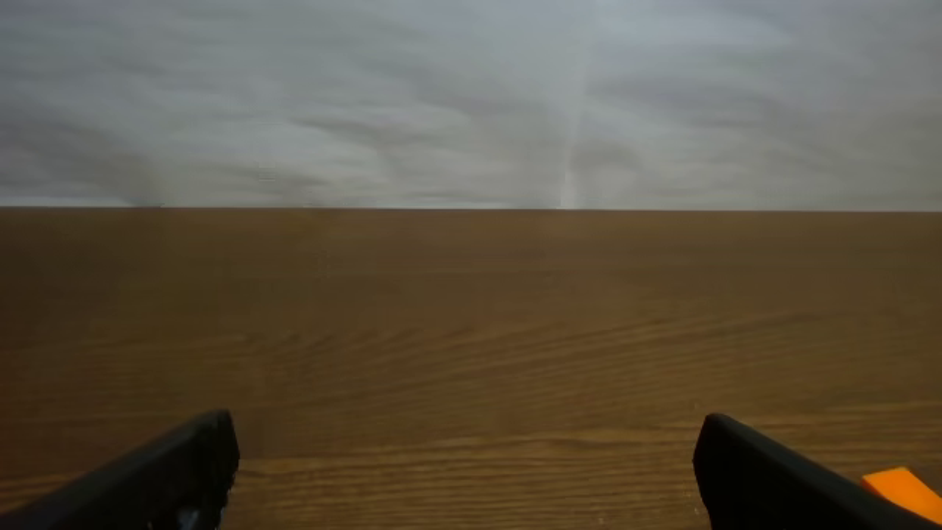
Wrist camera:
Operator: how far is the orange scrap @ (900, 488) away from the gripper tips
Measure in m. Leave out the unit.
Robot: 0.359
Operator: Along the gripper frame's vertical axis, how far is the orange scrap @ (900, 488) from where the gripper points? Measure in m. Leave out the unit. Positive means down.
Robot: 0.185
